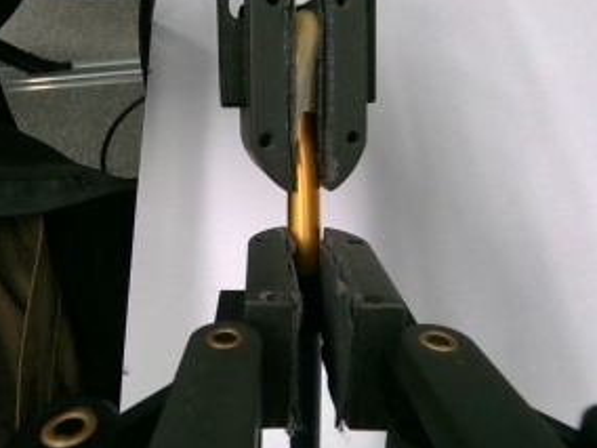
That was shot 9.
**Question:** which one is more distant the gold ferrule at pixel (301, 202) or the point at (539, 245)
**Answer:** The point at (539, 245) sits farther back.

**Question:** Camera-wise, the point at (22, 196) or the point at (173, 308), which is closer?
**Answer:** The point at (173, 308) sits closer.

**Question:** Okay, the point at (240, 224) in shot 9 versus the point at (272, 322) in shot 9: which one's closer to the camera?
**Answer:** The point at (272, 322) in shot 9 is nearer the lens.

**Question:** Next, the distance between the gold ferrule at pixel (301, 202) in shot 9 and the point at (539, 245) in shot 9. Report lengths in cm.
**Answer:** Around 20.4 centimetres.

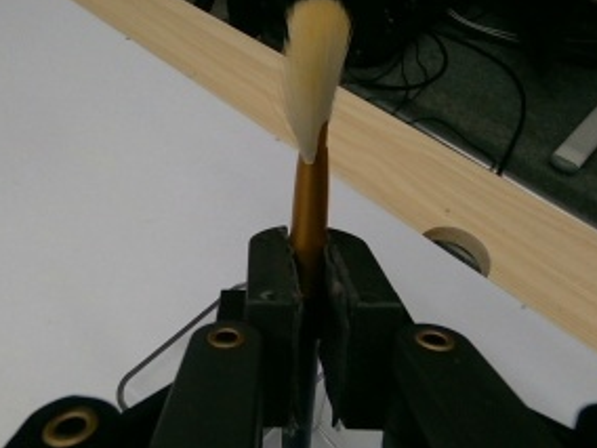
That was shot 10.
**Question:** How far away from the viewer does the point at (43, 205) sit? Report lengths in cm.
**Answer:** Roughly 31.4 centimetres.

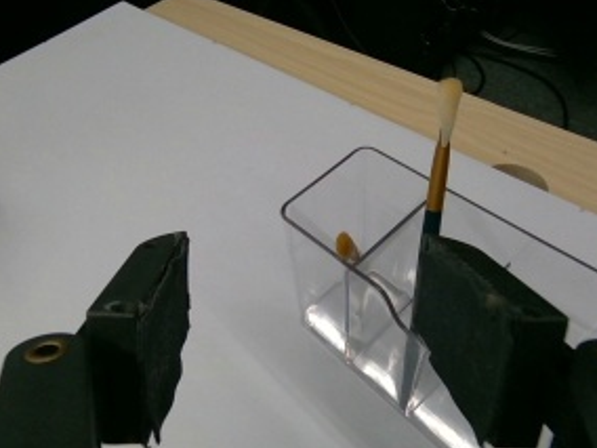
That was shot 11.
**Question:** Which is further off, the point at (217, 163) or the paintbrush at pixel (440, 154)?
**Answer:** My answer is the point at (217, 163).

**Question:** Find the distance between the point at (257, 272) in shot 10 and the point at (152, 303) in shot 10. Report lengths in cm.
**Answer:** I'd say 20.6 centimetres.

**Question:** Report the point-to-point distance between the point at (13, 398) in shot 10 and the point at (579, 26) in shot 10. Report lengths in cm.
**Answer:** I'd say 178.9 centimetres.

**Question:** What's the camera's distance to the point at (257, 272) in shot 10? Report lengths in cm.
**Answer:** Approximately 8.5 centimetres.

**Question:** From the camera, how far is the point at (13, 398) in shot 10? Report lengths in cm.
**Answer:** Its depth is about 23.6 centimetres.

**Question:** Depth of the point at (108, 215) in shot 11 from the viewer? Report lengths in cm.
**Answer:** 35.8 centimetres from the camera.

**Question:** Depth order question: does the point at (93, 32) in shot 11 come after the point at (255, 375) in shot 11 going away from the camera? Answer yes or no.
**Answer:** Yes

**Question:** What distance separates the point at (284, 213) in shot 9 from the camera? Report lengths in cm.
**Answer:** 26.1 centimetres, roughly.

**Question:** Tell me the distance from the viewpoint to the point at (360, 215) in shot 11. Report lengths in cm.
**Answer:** Approximately 26.0 centimetres.

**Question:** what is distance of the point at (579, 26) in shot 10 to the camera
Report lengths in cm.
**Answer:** Estimated at 151.3 centimetres.

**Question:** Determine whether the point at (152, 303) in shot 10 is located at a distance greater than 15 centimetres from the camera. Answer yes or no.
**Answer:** Yes

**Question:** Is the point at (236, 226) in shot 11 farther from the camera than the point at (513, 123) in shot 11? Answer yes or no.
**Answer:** No

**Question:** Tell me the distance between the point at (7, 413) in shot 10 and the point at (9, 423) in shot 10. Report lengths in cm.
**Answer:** Approximately 0.6 centimetres.

